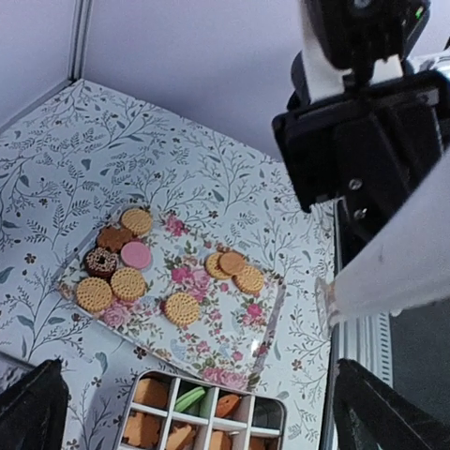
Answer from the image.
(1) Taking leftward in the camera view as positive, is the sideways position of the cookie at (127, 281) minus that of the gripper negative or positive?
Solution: positive
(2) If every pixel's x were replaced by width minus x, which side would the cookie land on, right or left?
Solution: right
